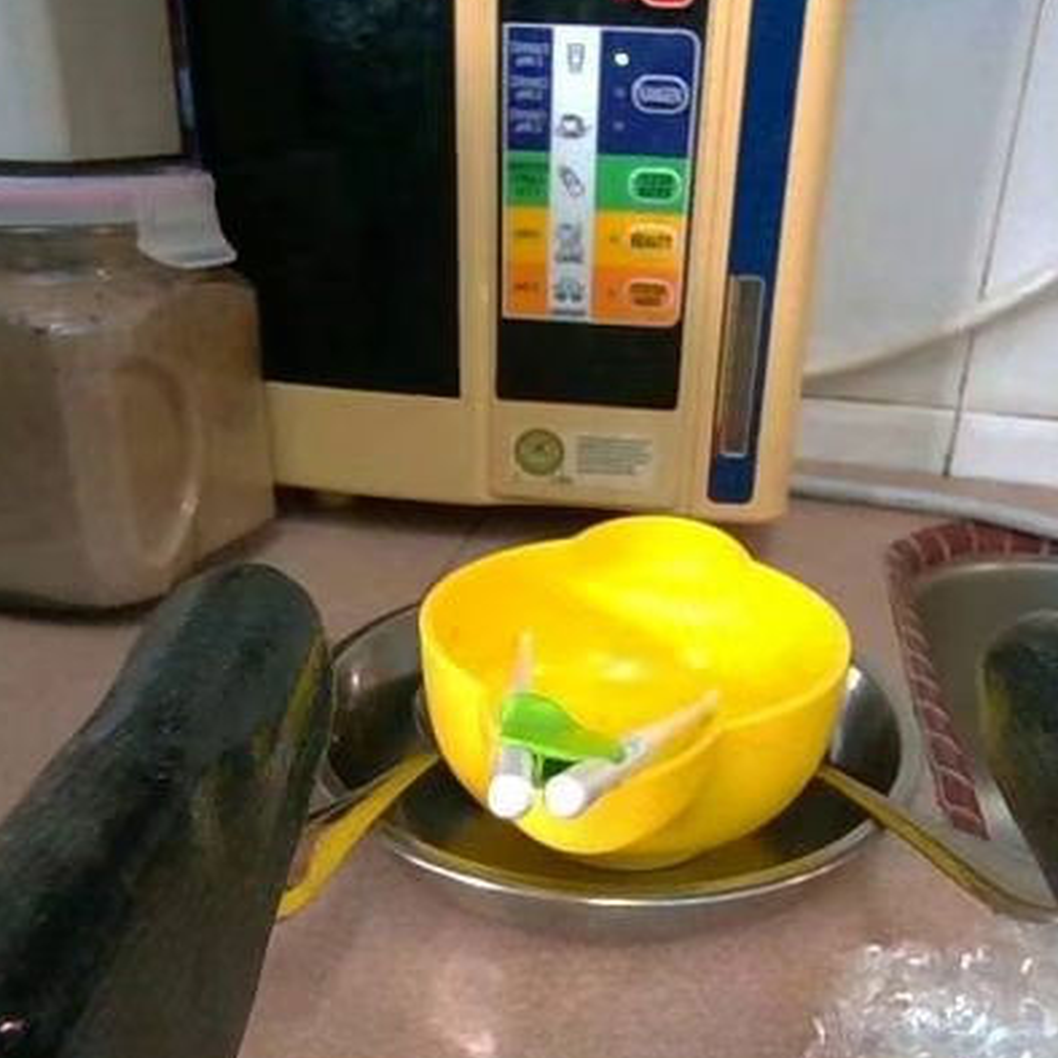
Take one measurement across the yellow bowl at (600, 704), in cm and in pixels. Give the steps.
Real size ≈ 10.2 cm
Edges: (442, 750), (846, 633)
Apparent size = √((846 - 442)² + (750 - 633)²) = 421 px
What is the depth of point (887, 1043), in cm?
17.8
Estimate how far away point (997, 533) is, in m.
0.501
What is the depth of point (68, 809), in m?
0.067
